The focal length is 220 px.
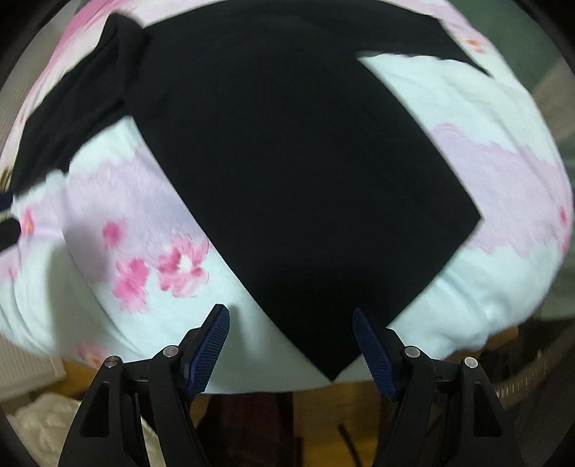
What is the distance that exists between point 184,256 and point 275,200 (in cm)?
6.6

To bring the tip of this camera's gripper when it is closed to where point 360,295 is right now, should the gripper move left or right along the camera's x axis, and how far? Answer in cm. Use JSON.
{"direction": "right", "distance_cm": 4.0}

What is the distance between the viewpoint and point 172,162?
13.1 centimetres

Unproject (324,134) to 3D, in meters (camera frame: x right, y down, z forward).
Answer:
(0.022, -0.074, 0.130)

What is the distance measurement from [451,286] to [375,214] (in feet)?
0.257

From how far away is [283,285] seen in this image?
0.406 feet

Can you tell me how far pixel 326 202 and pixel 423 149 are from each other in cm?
8.9

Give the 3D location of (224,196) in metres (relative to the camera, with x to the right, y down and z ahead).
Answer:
(-0.041, -0.031, 0.129)

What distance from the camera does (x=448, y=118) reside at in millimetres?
134

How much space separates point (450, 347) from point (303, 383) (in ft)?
0.384

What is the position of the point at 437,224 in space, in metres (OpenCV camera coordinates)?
(0.099, -0.016, 0.126)

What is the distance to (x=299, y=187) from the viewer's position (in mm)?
128

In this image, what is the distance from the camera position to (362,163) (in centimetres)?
12.9

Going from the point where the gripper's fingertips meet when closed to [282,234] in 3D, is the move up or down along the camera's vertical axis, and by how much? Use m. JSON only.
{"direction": "up", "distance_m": 0.044}

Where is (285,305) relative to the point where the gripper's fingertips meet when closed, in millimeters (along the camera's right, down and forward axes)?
(-4, -3, -6)

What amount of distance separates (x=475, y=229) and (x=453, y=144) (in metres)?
0.072

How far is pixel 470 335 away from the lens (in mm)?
126

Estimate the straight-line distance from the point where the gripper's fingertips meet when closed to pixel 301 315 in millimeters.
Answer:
9

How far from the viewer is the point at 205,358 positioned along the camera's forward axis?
0.245 feet

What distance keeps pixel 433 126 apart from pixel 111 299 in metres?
0.285

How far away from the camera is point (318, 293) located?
0.405 ft

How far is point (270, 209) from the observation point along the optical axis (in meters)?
0.127
